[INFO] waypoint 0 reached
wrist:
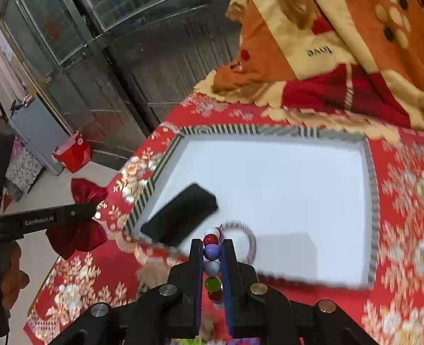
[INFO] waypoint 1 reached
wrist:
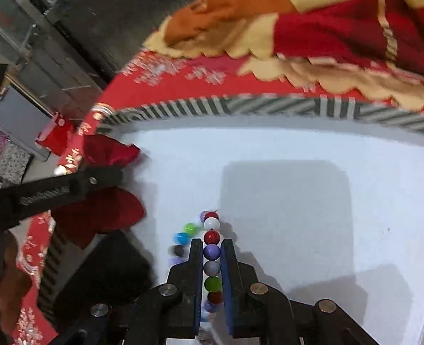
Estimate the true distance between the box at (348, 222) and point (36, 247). 365 mm.
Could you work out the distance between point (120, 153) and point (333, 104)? 189 mm.
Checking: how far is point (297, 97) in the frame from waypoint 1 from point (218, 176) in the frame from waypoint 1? 86 mm.
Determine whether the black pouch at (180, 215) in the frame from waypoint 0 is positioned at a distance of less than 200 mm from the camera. No.
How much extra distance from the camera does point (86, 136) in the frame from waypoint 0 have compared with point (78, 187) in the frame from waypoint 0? 1929 mm.
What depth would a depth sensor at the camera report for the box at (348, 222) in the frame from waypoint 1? 123 mm.
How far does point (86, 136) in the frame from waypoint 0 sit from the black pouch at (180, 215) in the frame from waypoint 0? 2374 mm.
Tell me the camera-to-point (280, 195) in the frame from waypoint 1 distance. 150 mm.
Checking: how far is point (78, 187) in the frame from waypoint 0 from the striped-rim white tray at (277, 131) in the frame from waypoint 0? 310 mm.
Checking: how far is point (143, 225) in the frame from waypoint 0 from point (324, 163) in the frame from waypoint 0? 284 mm.
